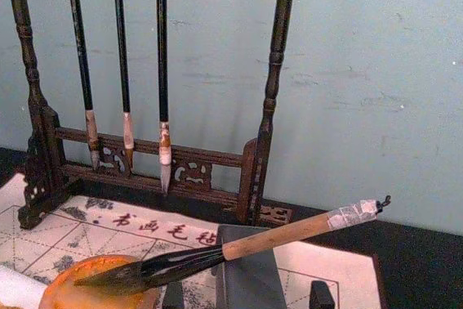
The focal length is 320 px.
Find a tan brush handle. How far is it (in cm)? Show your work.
Location: (335, 222)
Edges: (223, 251), (381, 206)
Apparent size = √((381 - 223)² + (251 - 206)²) = 164 px
Actual size ≈ 11.5 cm
Distance from the camera = focal length × actual size / apparent size = 320 × 11.5 / 164 = 22.4 cm
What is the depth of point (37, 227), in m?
0.372
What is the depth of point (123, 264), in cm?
30.2
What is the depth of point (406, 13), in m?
0.332
